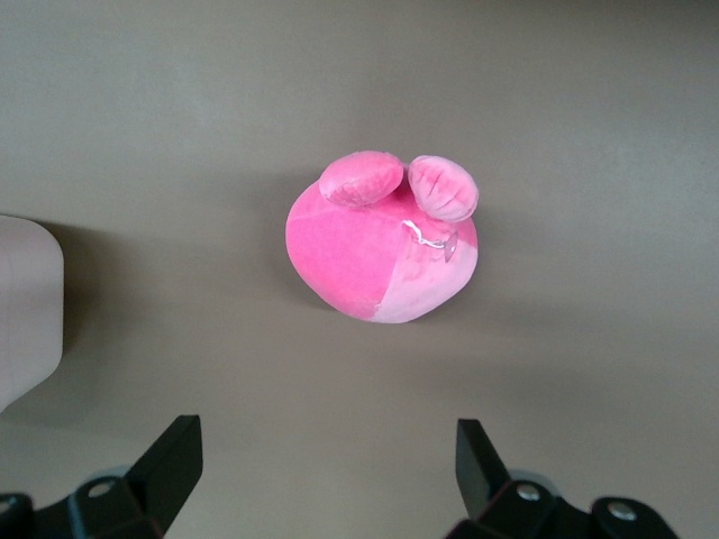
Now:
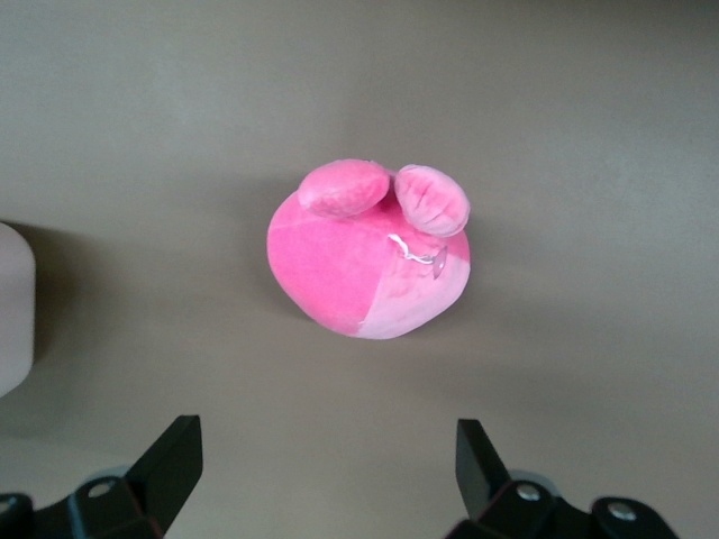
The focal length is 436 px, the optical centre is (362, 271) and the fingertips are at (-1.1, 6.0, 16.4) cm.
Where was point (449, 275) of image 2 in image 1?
[459, 260]
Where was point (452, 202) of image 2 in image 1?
[462, 189]
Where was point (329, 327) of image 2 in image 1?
[346, 312]
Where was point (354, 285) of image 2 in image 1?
[371, 270]
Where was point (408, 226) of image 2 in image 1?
[420, 213]
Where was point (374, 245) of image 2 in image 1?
[389, 231]
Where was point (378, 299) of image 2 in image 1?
[393, 282]
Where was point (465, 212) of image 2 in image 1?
[474, 198]
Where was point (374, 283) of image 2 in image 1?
[390, 267]
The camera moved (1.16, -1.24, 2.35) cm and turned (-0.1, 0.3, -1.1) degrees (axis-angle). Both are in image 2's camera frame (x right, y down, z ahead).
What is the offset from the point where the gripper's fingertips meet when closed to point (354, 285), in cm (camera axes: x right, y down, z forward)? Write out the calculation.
Match in image 1: (371, 270)
Lens distortion: small
Corrected for the turn = (371, 270) rotated by (0.1, -0.3, 1.1) degrees = (369, 269)
Parallax in y = 269 - 285 = -16 px
Pixels from centre = 269 - 271 = -2 px
Depth = (focal length * move down - pixels from centre * move ahead) / parallax = (436 * (-1.24) - (-2) * 2.35) / (-16) = (-540.64 - (-4.7)) / (-16) = -535.94 / (-16) = 33.5 cm
Right of the camera = (x - centre x) * depth / focal length = (354 - 362) * 33.5 / 436 = -0.6 cm
Down from the camera = (y - centre y) * depth / focal length = (285 - 271) * 33.5 / 436 = 1.1 cm
From the fingertips = (right, down, depth) - fingertips = (-0.6, 1.1, 33.5) - (-1.1, 6.0, 16.4) = (0.5, -4.9, 17.1) cm
Between the fingers? no
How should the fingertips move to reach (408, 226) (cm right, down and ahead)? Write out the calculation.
Match in image 1: (420, 213)
Lens distortion: small
Corrected for the turn = (420, 213) rotated by (0.1, -0.3, 1.1) degrees = (419, 213)
Parallax in y = 213 - 226 = -13 px
Pixels from centre = 213 - 271 = -58 px
Depth = (focal length * move down - pixels from centre * move ahead) / parallax = (436 * (-1.24) - (-58) * 2.35) / (-13) = (-540.64 - (-136.3)) / (-13) = -404.34 / (-13) = 31.1 cm
Right of the camera = (x - centre x) * depth / focal length = (408 - 362) * 31.1 / 436 = 3.3 cm
Down from the camera = (y - centre y) * depth / focal length = (226 - 271) * 31.1 / 436 = -3.2 cm
From the fingertips = (right, down, depth) - fingertips = (3.3, -3.2, 31.1) - (-1.1, 6.0, 16.4) = (4.4, -9.2, 14.7) cm
Between the fingers? no
